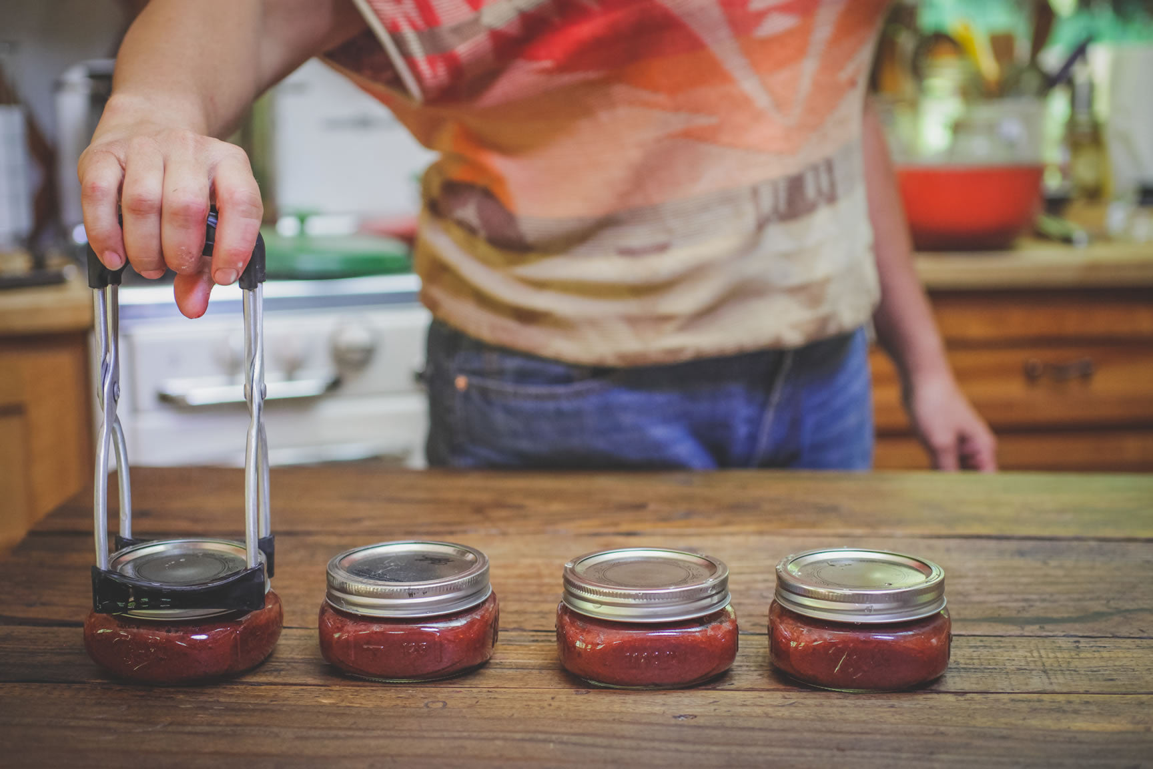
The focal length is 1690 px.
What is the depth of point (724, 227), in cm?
116.8
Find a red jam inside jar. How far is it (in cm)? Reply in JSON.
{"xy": [183, 643], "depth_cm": 84.1}
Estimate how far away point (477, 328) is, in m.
1.225
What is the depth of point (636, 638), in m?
0.846
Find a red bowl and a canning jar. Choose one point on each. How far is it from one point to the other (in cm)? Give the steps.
Red bowl: at (969, 204), depth: about 220.9 cm
Canning jar: at (186, 625), depth: about 84.9 cm
Offset in the image plane: about 79.5 cm
Depth offset = 220.9 - 84.9 = 136.0 cm
Straight-line distance = sqrt(offset in the image plane^2 + depth offset^2) = sqrt(79.5^2 + 136.0^2) = 157.5 cm
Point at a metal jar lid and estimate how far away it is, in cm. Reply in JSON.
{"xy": [860, 586], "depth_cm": 87.5}
